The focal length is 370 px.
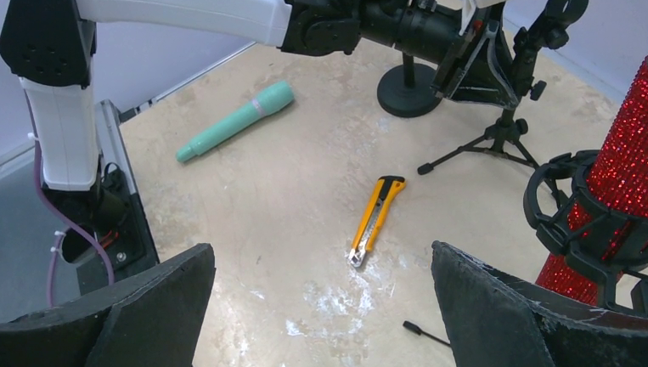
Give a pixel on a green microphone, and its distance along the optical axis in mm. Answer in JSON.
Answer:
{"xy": [235, 121], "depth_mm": 643}

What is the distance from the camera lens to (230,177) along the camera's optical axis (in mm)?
625

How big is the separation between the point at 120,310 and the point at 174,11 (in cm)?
32.1

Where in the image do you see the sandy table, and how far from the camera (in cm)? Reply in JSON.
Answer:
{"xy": [256, 223], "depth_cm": 57.0}

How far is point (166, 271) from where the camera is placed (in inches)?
4.16

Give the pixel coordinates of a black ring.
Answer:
[584,223]

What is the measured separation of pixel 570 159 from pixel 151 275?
0.24 m

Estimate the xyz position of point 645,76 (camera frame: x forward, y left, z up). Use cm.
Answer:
(15.3, -13.5, 4.5)

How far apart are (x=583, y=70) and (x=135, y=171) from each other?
2.573 ft

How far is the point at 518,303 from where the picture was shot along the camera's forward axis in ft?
0.27

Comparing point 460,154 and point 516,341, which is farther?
point 460,154

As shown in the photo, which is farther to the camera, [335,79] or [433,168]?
[335,79]

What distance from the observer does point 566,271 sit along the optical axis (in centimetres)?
22.8

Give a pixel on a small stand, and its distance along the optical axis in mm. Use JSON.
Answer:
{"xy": [506, 131], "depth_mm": 469}

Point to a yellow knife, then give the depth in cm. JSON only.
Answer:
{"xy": [375, 218], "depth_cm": 51.7}

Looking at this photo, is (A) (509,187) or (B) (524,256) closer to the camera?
(B) (524,256)

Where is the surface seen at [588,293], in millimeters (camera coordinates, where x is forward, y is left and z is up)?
(223, -163, -68)

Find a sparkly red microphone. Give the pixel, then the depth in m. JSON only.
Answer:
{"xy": [639, 165], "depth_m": 0.165}

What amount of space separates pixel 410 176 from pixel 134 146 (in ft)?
1.74

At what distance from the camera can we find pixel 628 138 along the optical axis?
166mm

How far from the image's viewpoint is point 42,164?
459mm

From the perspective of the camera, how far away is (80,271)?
59.0cm

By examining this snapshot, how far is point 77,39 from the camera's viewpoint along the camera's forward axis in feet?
1.05
